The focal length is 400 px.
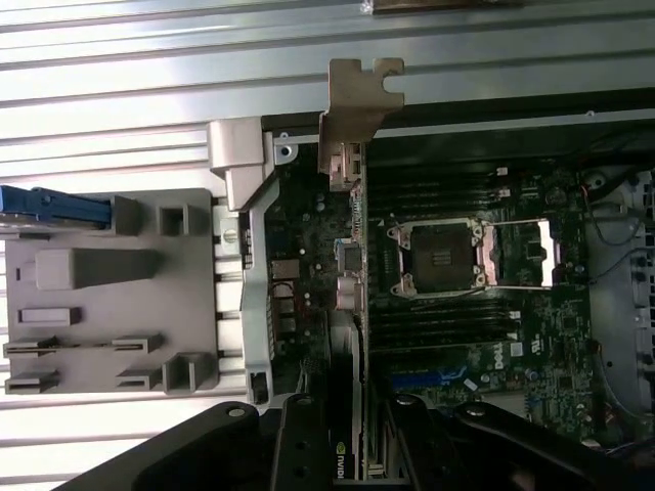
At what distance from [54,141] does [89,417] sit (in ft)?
0.97

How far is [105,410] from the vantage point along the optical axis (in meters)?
0.42

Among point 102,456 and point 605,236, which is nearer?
point 605,236

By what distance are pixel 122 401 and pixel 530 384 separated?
1.372 ft

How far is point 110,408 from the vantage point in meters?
0.42

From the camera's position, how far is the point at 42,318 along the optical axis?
1.336 feet

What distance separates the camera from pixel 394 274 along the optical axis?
0.39m

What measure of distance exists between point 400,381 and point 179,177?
0.998 feet

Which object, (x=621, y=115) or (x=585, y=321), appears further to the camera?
(x=585, y=321)

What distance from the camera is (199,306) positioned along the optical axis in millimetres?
416

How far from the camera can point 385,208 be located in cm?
39.1

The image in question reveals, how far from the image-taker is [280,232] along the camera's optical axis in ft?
1.29

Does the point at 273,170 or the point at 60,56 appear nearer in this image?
the point at 273,170

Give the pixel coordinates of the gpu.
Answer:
(349, 153)

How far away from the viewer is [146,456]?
8.1cm

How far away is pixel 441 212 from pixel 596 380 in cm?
22.3

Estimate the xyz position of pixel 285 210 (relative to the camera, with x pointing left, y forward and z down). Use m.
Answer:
(0.041, 0.395, -0.039)

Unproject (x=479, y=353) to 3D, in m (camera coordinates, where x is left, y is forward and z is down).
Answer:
(-0.149, 0.390, 0.100)
